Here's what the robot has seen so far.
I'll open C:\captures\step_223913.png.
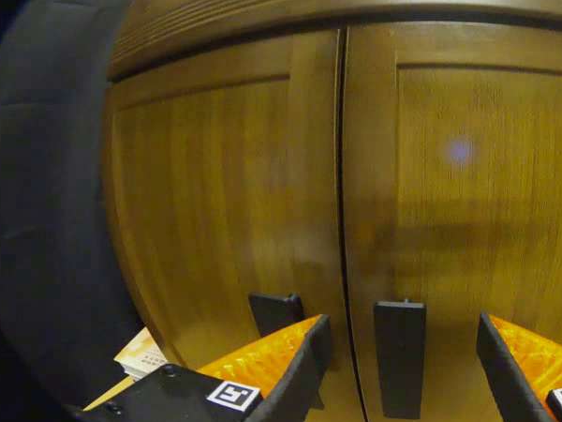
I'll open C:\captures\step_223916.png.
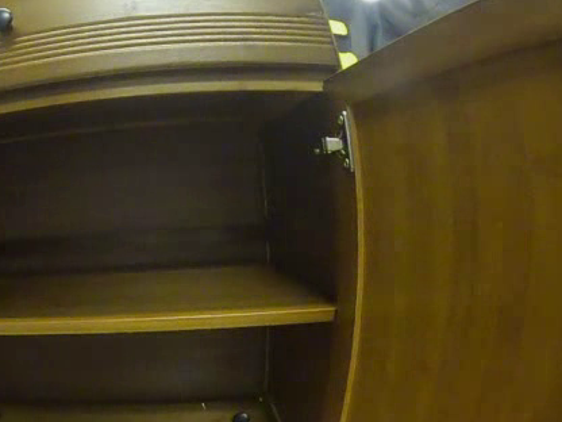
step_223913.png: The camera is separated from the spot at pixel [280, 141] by 18.8 centimeters.
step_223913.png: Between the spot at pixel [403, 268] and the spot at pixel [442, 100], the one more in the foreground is the spot at pixel [442, 100].
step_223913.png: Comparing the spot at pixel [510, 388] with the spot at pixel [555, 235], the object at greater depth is the spot at pixel [555, 235].
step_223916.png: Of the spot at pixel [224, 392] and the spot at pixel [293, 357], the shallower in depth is the spot at pixel [293, 357].
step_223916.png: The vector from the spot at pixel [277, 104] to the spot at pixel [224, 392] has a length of 59.2 centimeters.
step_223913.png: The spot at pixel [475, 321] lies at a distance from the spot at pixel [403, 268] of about 6.8 centimeters.
